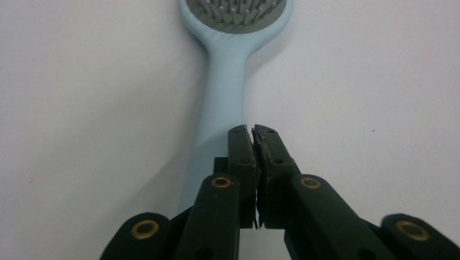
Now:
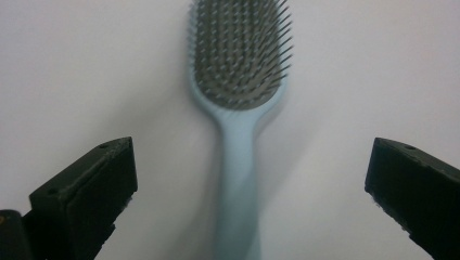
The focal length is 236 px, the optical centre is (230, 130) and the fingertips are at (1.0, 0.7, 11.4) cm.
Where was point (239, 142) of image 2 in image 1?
[228, 67]
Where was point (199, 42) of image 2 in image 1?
out of view
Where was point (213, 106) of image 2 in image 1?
[202, 26]
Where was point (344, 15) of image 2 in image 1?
out of view
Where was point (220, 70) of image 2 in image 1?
out of view
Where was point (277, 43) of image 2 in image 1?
out of view
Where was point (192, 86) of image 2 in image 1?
[182, 2]
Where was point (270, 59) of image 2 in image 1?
out of view
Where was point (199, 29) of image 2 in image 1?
out of view
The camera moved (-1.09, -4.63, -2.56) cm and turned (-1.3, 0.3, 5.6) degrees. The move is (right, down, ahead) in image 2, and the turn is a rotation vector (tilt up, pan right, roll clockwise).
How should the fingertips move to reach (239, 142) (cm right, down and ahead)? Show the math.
Match in image 1: (228, 67)
Lens distortion: small
Without the rotation = (228, 67) rotated by (1.3, -0.3, -5.6) degrees = (220, 62)
Disparity in y = 62 - 142 = -80 px
Pixels from centre = 62 - 130 = -68 px
Depth = (focal length * move down - pixels from centre * move ahead) / disparity = (236 * (-4.63) - (-68) * (-2.56)) / (-80) = (-1092.68 - 174.08) / (-80) = -1266.76 / (-80) = 15.8 cm
Right of the camera = (x - centre x) * depth / focal length = (239 - 230) * 15.8 / 236 = 0.6 cm
Down from the camera = (y - centre y) * depth / focal length = (142 - 130) * 15.8 / 236 = 0.8 cm
Offset = (right, down, depth) - fingertips = (0.6, 0.8, 15.8) - (1.0, 0.7, 11.4) = (-0.4, 0.1, 4.4) cm
Would the fingertips close on that exact spot? no
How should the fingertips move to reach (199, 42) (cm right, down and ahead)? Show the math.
Match in image 1: out of view, so can't triangulate
Estimated depth: about 16.4 cm
Right of the camera = (x - centre x) * depth / focal length = (199 - 230) * 16.4 / 236 = -2.2 cm
Down from the camera = (y - centre y) * depth / focal length = (42 - 130) * 16.4 / 236 = -6.1 cm
Offset = (right, down, depth) - fingertips = (-2.2, -6.1, 16.4) - (1.0, 0.7, 11.4) = (-3.2, -6.8, 5.0) cm
Would the fingertips close on that exact spot? no
